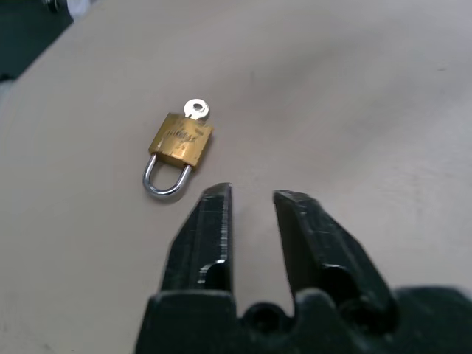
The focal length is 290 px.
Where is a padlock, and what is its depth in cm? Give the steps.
Position in the image: (179, 143)
Edges: (154, 136), (201, 159)
Span in the image = √((201 − 154)² + (159 − 136)²) = 52 px
Physical span ≈ 2.4 cm
Distance = focal length × physical span ÷ span in the image = 290 × 2.4 ÷ 52 = 13.4 cm
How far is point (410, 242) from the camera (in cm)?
12.2
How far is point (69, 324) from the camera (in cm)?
10.3
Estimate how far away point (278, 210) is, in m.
0.104
